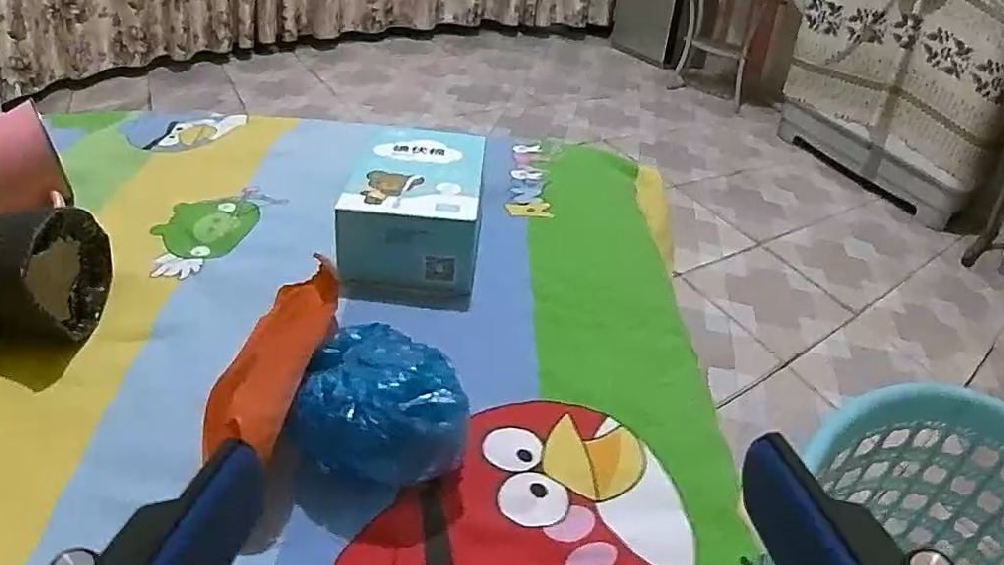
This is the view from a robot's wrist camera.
Query: Planning a pinch grasp on the blue plastic bag at 378,410: how wide is it? No need to be exact. Say it as you would aloud.
Result: six centimetres
Query: Estimate, in the real 3D scene, the distance from the light-blue plastic laundry basket at 956,473 to the orange packet at 251,397. No need to be exact. Say it as you would aloud.
Result: thirty-six centimetres
Query: Ignore everything else; how wide is the teal box at 411,200? No need to be exact. Say it as you would aloud.
Result: seven centimetres
